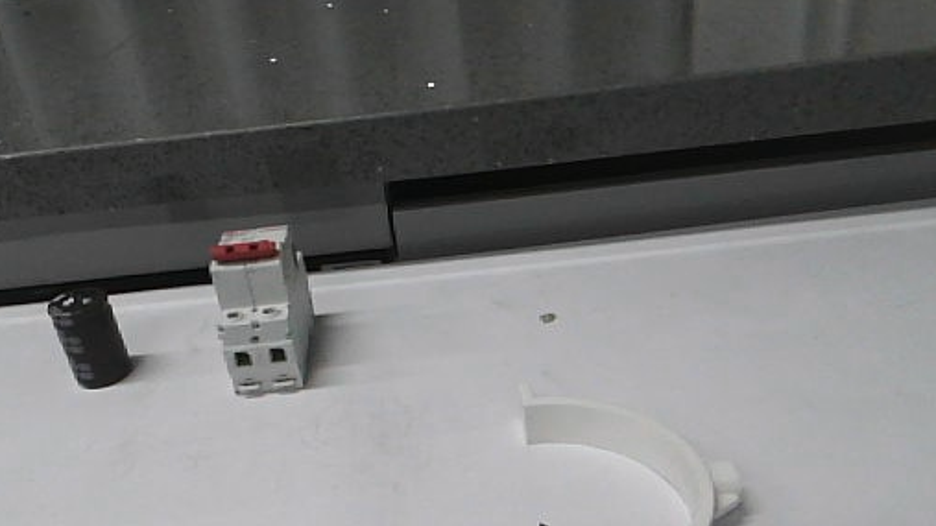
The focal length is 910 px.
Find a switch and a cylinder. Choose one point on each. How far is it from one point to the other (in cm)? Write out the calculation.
Switch: at (261, 312), depth ≈ 44.7 cm
Cylinder: at (87, 340), depth ≈ 47.1 cm
Gap across the image ≈ 9.4 cm
Depth gap = 47.1 - 44.7 = 2.4 cm
Total distance = sqrt(gap across the image^2 + depth gap^2) = sqrt(9.4^2 + 2.4^2) = 9.7 cm
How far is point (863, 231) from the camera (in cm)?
53.8
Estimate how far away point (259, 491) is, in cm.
40.0
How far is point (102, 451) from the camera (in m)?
0.439
